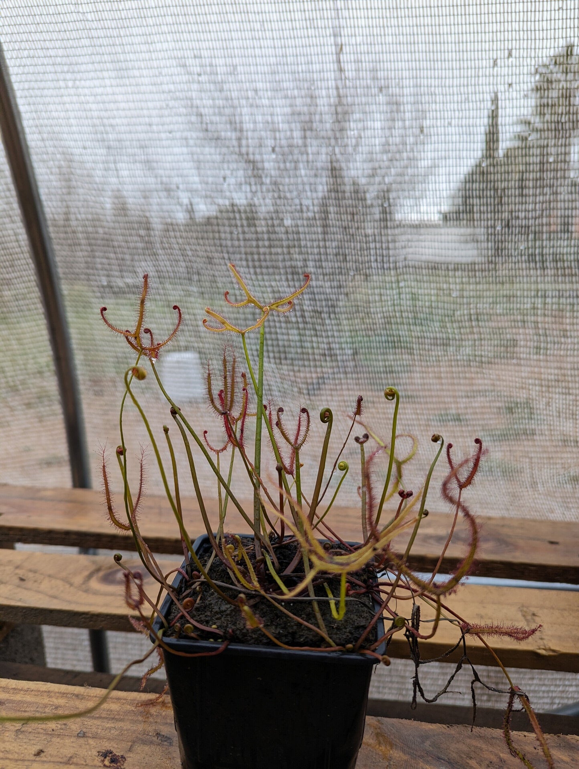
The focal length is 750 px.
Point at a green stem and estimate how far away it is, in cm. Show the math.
Pixel: (257, 436)
Endpoints: (257, 557), (262, 323)
Span in pixels = √((262 − 257)² + (557 − 323)²) = 234 px
Physical span ≈ 10.5 cm
Distance from the camera = focal length × physical span ÷ span in pixels = 750 × 10.5 ÷ 234 = 33.7 cm
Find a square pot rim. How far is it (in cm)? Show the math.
Pixel: (257, 646)
Endpoints: (156, 616), (378, 663)
Span in pixels = √((378 − 156)² + (663 − 616)²) = 227 px
Physical span ≈ 9.0 cm
Distance from the camera = focal length × physical span ÷ span in pixels = 750 × 9.0 ÷ 227 = 29.7 cm
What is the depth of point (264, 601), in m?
0.334
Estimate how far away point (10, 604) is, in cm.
48.1
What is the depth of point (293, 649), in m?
0.297
